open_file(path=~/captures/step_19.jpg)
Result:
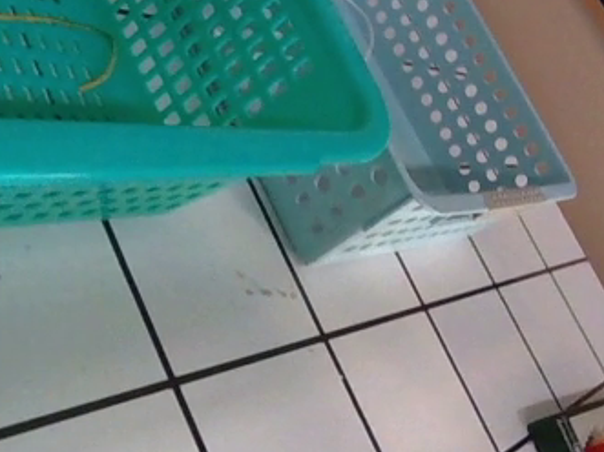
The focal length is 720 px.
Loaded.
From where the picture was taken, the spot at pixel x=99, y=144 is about 18.3 cm away.
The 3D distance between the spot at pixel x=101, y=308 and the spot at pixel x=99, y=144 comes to 11.9 cm.
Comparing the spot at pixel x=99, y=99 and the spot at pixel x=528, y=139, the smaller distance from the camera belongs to the spot at pixel x=99, y=99.
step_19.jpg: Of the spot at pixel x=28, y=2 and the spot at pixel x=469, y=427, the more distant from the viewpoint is the spot at pixel x=469, y=427.
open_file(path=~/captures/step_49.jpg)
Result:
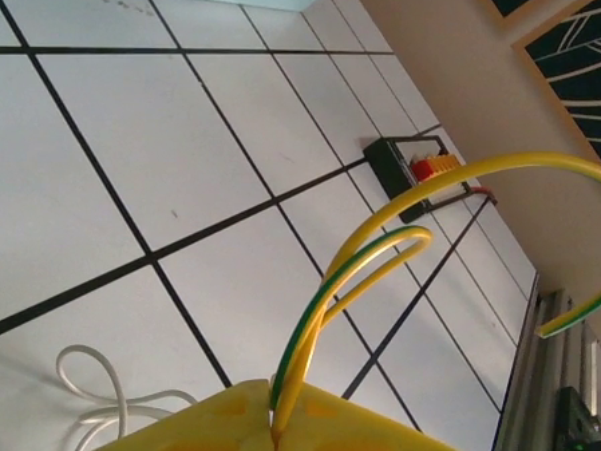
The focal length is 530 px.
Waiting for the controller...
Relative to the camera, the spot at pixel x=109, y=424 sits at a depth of 16.1 cm.
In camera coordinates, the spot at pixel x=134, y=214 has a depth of 21.0 cm.
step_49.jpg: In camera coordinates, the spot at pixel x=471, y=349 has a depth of 38.8 cm.
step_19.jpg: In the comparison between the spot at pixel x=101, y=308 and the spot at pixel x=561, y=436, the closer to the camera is the spot at pixel x=101, y=308.
